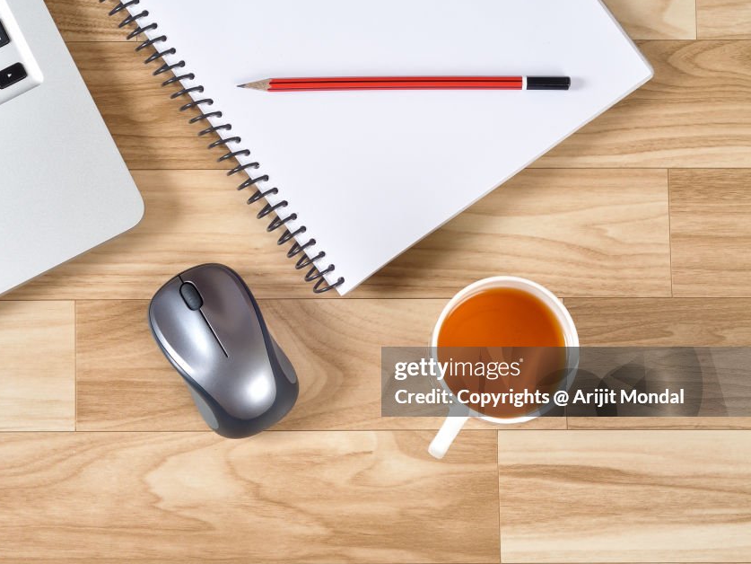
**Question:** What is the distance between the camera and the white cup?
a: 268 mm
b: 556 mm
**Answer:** b

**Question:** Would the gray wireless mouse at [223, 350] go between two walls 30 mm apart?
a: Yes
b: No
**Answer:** b

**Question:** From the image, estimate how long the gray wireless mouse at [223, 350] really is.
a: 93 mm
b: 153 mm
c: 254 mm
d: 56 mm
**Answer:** a

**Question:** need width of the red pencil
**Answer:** 6 mm.

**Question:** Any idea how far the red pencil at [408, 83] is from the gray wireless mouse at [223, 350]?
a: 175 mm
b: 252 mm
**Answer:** a

